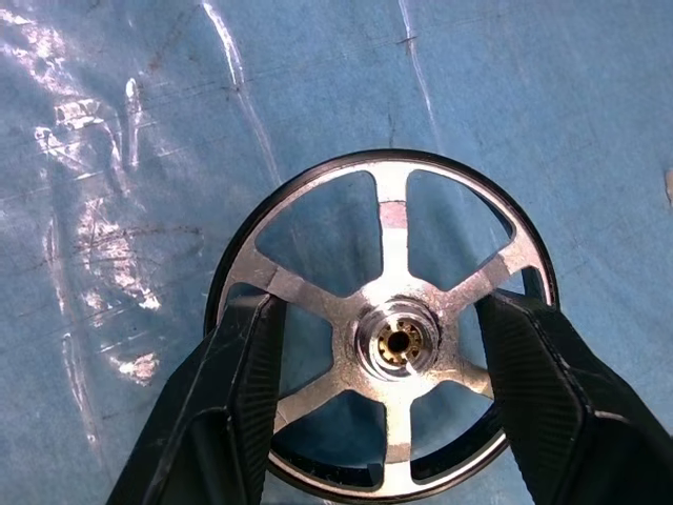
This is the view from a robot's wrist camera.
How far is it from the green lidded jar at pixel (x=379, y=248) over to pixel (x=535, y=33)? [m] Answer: No green lidded jar visible.
